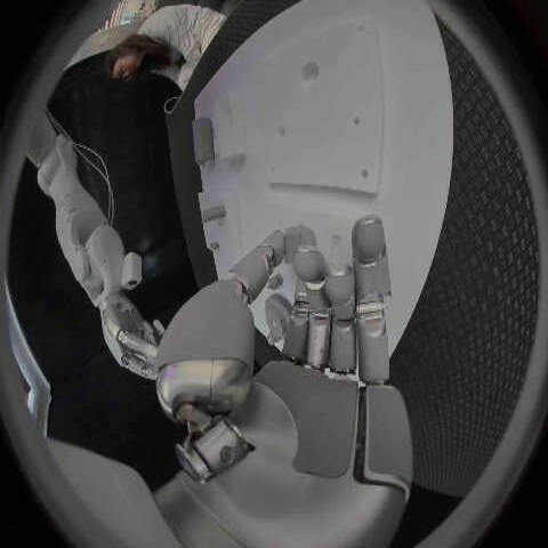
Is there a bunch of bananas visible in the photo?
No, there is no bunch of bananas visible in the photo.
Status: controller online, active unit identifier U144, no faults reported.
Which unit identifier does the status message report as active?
U144
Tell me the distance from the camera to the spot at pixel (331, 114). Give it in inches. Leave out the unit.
3.6
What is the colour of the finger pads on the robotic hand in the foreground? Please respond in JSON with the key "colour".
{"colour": "grey"}
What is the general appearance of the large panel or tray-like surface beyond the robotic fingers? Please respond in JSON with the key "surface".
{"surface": "a smooth, pale moulded surface with raised or recessed shapes"}
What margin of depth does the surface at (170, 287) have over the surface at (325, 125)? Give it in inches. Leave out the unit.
38.1
